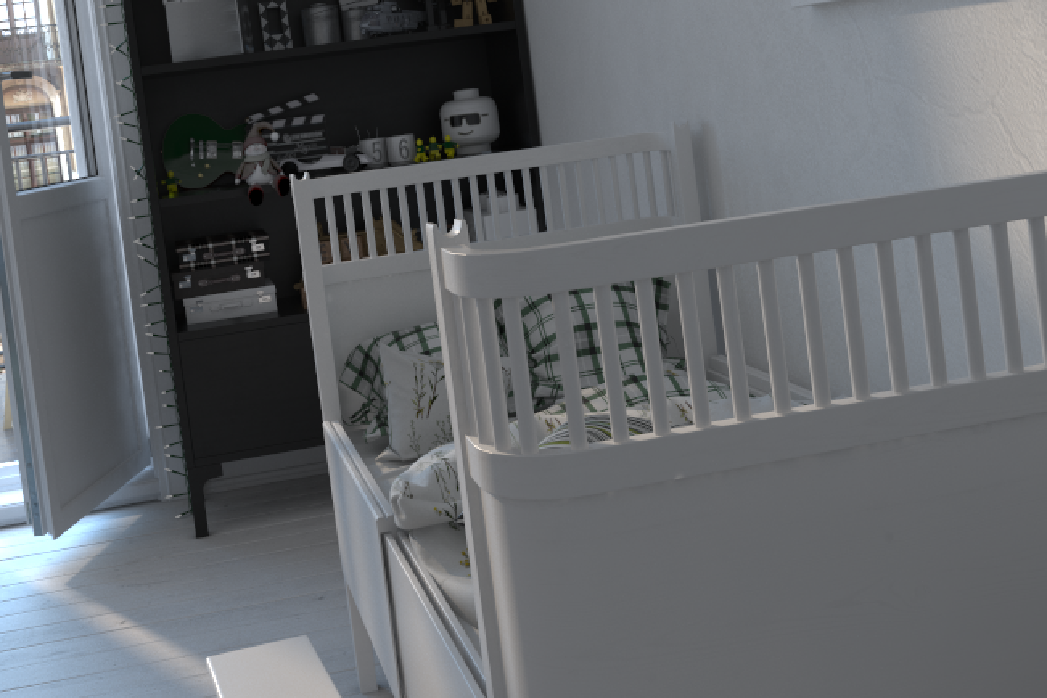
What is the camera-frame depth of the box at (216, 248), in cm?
341.4
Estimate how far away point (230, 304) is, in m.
3.385
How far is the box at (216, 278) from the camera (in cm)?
341.1
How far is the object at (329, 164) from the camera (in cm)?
337.9
